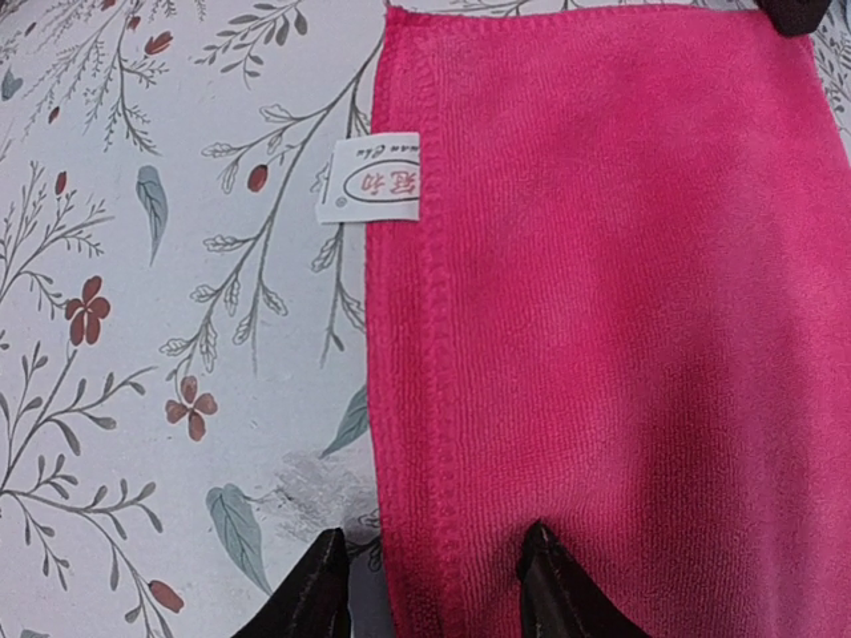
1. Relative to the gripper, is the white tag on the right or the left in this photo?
left
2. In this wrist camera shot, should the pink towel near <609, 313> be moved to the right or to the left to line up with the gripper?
left
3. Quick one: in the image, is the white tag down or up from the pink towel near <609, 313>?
up
